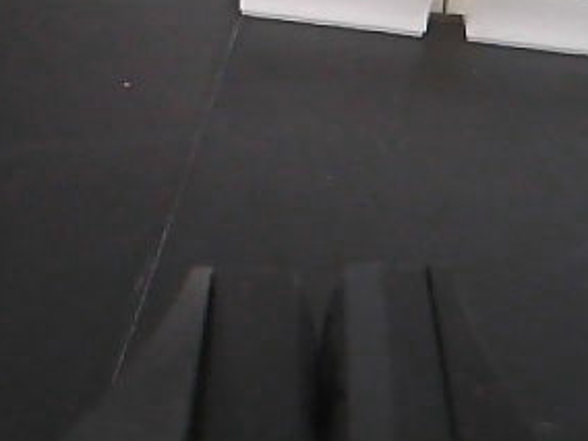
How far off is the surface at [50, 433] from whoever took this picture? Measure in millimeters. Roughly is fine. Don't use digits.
Three hundred fifty-one millimetres.
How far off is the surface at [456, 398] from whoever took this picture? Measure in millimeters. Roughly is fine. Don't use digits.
Ninety-three millimetres.
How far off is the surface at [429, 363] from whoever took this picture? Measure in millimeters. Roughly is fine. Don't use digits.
Ninety-eight millimetres.
